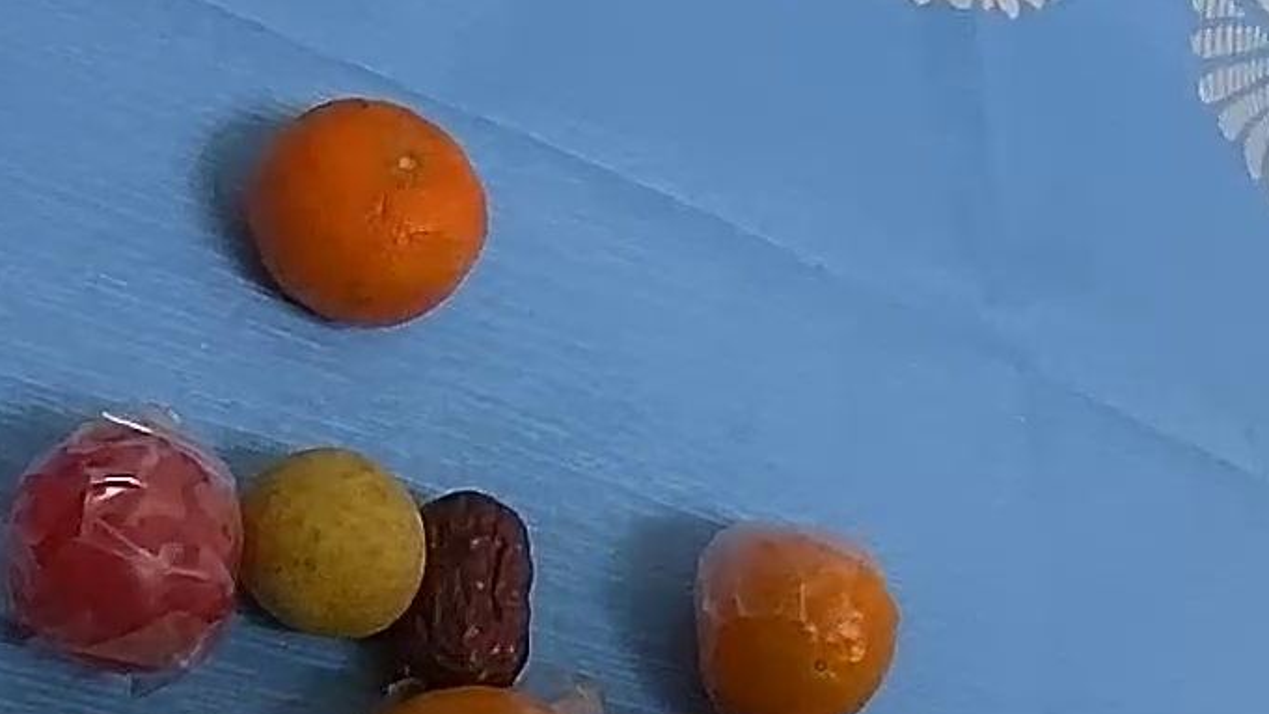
**The gripper is over the wrapped red fruit near <116, 575> and must go to the dark red date. Which way across the image should it move, right or left?**
right

**In a horizontally flipped copy of this image, which side of the wrapped red fruit near <116, 575> would the bare orange near <368, 211> be on, right or left?**
left

**With pixel rows counted downward from the top edge, which has the larger row number, the bare orange near <368, 211> or the dark red date?**
the dark red date

**Using clock directions with 12 straight ahead, is the bare orange near <368, 211> nearer 9 o'clock or 3 o'clock for someone in front of the camera facing it?**
3 o'clock

